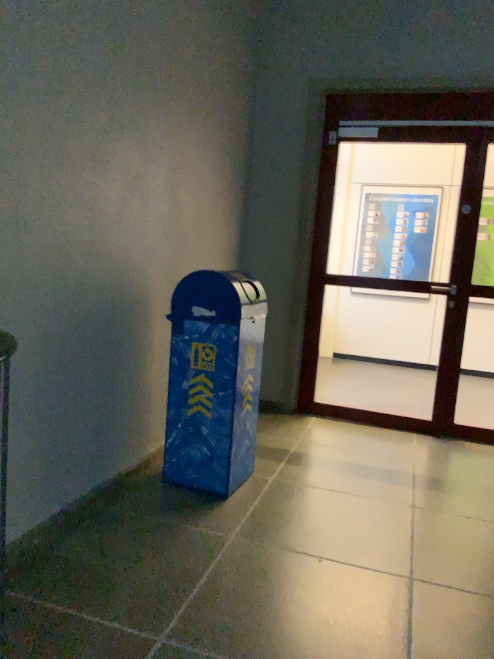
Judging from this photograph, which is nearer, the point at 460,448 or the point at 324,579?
the point at 324,579

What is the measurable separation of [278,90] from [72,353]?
9.08ft

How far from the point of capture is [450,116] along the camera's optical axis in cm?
375

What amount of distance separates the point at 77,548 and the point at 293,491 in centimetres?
112

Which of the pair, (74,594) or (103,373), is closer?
(74,594)

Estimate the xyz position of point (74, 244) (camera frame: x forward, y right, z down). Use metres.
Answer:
(2.19, -0.68, -0.31)

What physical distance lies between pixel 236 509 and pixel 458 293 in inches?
89.4

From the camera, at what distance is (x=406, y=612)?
187 cm

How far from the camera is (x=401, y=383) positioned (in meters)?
4.17

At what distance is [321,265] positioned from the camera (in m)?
4.16

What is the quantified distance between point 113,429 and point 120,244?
0.88 m

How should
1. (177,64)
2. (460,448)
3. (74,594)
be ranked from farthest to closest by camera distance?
(460,448) > (177,64) > (74,594)

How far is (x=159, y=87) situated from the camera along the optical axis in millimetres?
2715

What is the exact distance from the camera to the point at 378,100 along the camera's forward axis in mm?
3900

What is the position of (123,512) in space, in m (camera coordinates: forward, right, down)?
(2.43, -0.54, 0.84)

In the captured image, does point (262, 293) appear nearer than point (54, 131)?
No

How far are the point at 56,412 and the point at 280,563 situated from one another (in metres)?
1.05

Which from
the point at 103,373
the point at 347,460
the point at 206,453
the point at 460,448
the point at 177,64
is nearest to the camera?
the point at 103,373

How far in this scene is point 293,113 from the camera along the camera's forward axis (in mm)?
4062

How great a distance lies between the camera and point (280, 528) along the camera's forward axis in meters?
2.39

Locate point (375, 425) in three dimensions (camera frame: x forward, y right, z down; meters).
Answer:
(4.03, 0.95, 0.75)

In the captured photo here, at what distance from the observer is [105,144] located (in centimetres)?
233

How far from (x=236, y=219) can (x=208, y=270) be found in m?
0.70
